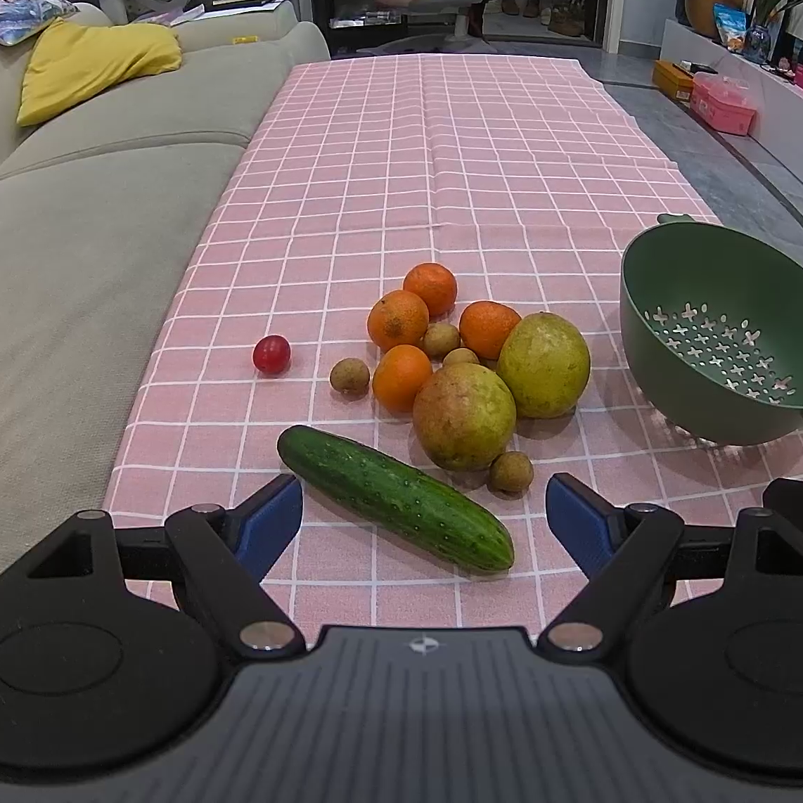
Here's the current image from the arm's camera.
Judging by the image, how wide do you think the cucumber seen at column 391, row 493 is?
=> About 4 cm.
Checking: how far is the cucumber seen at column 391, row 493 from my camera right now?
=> About 28 cm.
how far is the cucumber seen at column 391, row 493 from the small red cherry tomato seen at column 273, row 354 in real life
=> About 15 cm.
